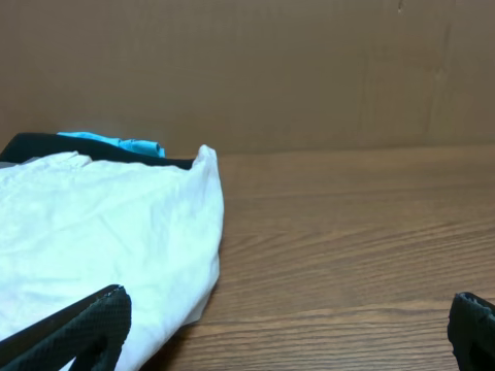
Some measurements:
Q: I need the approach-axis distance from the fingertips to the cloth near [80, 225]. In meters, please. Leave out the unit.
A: 0.198
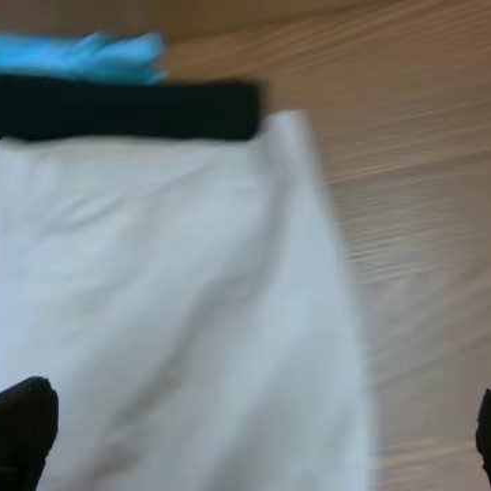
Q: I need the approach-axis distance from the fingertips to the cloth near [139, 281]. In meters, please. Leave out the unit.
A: 0.192
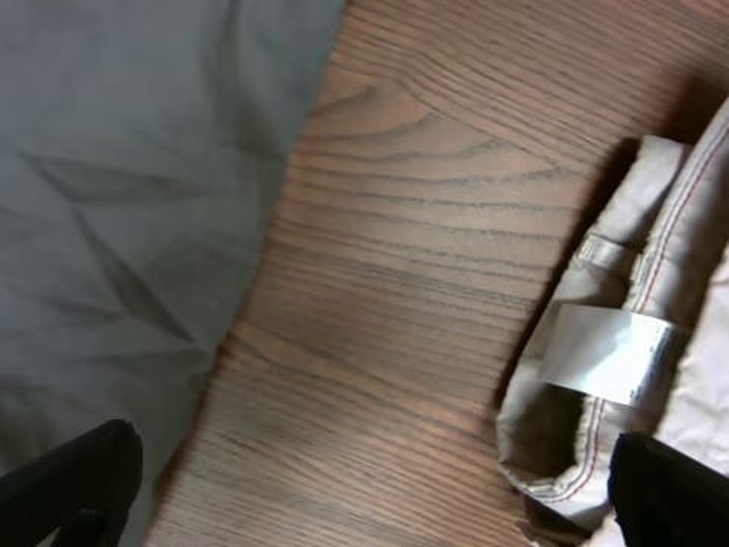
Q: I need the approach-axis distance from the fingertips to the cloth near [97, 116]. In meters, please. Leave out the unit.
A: 0.115
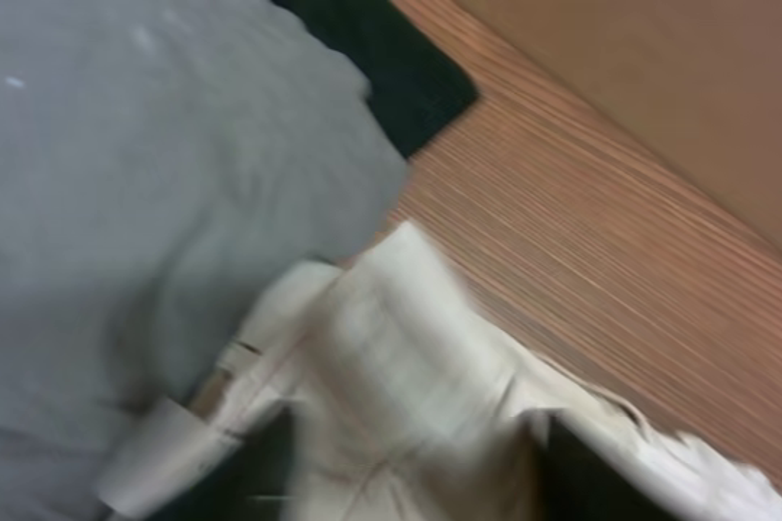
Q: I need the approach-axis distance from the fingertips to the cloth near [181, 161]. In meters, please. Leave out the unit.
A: 0.131
